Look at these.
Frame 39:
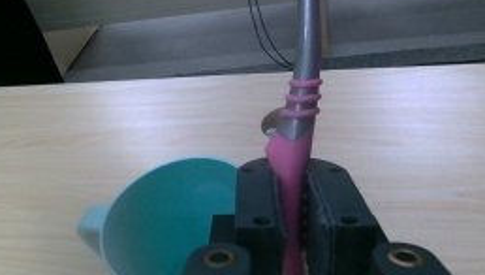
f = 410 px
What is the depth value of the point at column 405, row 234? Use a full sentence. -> Relative to the camera, the point at column 405, row 234 sits at a depth of 28.9 cm.
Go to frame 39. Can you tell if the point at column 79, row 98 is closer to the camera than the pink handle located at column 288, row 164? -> no
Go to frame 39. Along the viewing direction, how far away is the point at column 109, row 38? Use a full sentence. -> The distance between the camera and the point at column 109, row 38 comes out to 209.9 cm.
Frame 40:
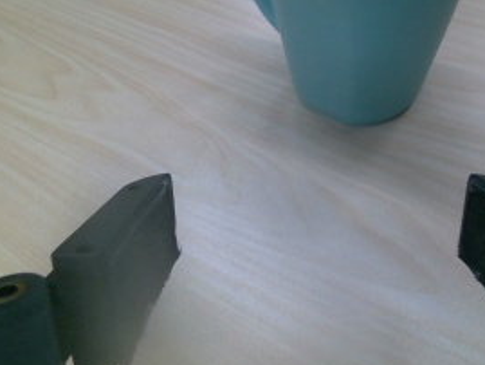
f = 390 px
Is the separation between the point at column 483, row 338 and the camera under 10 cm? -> no
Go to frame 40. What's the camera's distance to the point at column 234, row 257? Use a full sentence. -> The picture puts the point at column 234, row 257 at a depth of 17.9 cm.
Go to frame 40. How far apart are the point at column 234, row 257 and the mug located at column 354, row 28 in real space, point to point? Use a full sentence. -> The real-world distance between the point at column 234, row 257 and the mug located at column 354, row 28 is approximately 10.9 cm.
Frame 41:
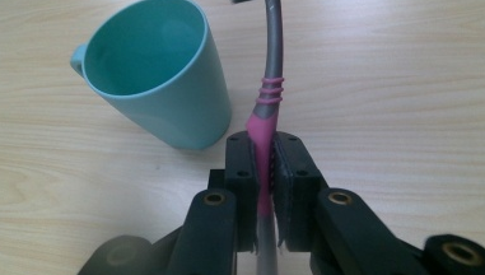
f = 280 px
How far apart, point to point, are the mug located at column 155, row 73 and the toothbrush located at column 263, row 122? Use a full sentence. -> The toothbrush located at column 263, row 122 lies at a distance from the mug located at column 155, row 73 of about 17.6 cm.
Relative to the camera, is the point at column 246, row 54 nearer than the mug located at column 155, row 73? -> no
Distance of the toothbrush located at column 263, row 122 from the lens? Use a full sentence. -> The range from the camera to the toothbrush located at column 263, row 122 is 9.5 cm.
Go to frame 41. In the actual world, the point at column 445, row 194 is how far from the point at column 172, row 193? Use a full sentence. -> Measured in 3D, the distance from the point at column 445, row 194 to the point at column 172, row 193 is 20.8 cm.
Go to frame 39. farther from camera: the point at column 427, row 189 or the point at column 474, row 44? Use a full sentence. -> Of the point at column 427, row 189 and the point at column 474, row 44, the camera is farther from the point at column 474, row 44.
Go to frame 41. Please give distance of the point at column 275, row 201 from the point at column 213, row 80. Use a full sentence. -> As the crow flies, the point at column 275, row 201 to the point at column 213, row 80 is 11.6 cm.
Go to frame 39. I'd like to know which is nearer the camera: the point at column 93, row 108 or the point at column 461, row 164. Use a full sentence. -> Weighing the point at column 93, row 108 against the point at column 461, row 164 for camera distance, the nearer is the point at column 461, row 164.
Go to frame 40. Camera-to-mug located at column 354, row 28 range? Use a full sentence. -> By my estimate, the mug located at column 354, row 28 is 14.4 cm from the camera.
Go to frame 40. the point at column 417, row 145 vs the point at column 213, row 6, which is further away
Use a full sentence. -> Out of the point at column 417, row 145 and the point at column 213, row 6, the one further from the camera is the point at column 213, row 6.
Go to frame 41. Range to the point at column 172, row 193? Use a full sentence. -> The distance from the camera to the point at column 172, row 193 is 23.7 cm.
